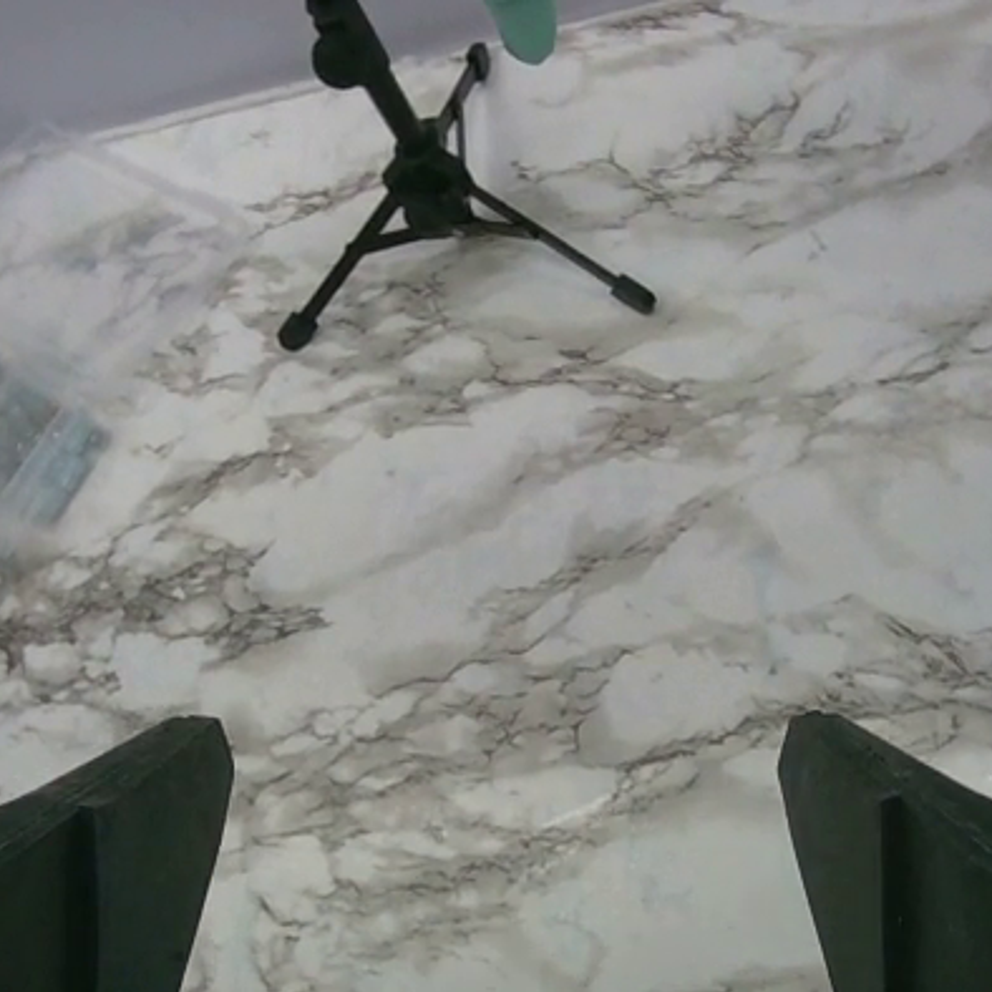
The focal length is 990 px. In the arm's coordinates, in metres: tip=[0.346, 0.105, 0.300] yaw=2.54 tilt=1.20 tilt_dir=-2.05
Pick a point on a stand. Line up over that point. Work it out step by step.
Stand: at (426, 177)
Spot straight below the gripper: (724, 856)
Gap right in the image ≈ -0.111 m
Gap up in the image ≈ 0.308 m
Image right, in the arm's axes = (cos(yaw), sin(yaw)) = (cos(2.54), sin(2.54)) = (-0.824, 0.566)
Image up, in the arm's axes = (-sin(yaw), cos(yaw)) = (-0.566, -0.824)
Move = gap right * image right + gap up * image up = -0.111 * (-0.824, 0.566) + 0.308 * (-0.566, -0.824) = (-0.083, -0.317) m
Target = tip + move = (0.346, 0.105) + (-0.083, -0.317) = (0.263, -0.212) m
Distance to move = sqrt((-0.083)^2 + (-0.317)^2) = 0.328 m
Lined up already (within 0.02 m)? 0.328 >= 0.02, so no
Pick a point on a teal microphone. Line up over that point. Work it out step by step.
Teal microphone: at (532, 44)
Spot straight below the gripper: (724, 856)
Gap right in the image ≈ -0.033 m
Gap up in the image ≈ 0.276 m
Image right, in the arm's axes = (cos(yaw), sin(yaw)) = (cos(2.54), sin(2.54)) = (-0.824, 0.566)
Image up, in the arm's axes = (-sin(yaw), cos(yaw)) = (-0.566, -0.824)
Move = gap right * image right + gap up * image up = -0.033 * (-0.824, 0.566) + 0.276 * (-0.566, -0.824) = (-0.129, -0.246) m
Target = tip + move = (0.346, 0.105) + (-0.129, -0.246) = (0.217, -0.141) m
Distance to move = sqrt((-0.129)^2 + (-0.246)^2) = 0.278 m
Lined up already (within 0.02 m)? 0.278 >= 0.02, so no
